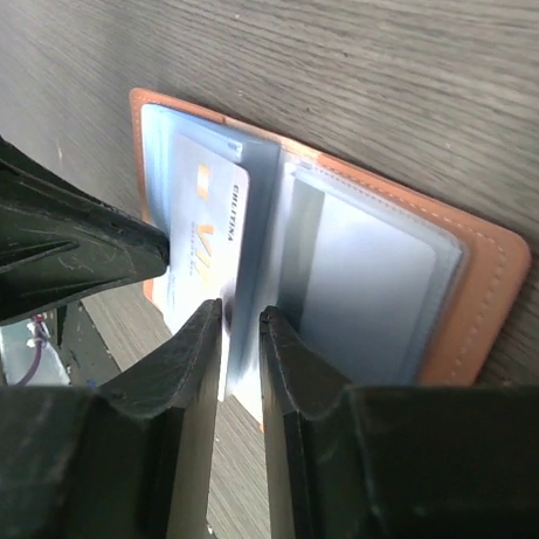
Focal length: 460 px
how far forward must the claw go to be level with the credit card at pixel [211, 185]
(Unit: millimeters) 33 mm
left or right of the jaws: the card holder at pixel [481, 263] right
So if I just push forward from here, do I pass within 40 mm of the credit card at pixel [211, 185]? yes
